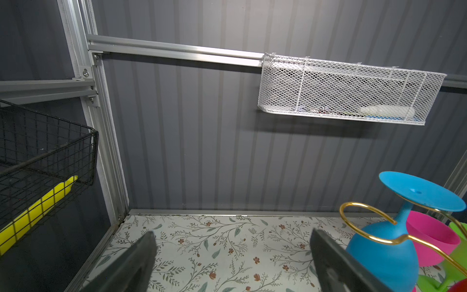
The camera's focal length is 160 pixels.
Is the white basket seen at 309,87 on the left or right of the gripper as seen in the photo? right
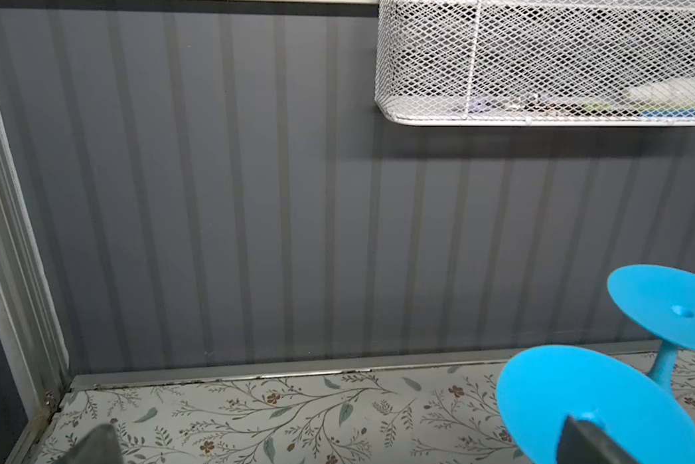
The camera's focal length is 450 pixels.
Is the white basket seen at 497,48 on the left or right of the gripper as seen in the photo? right
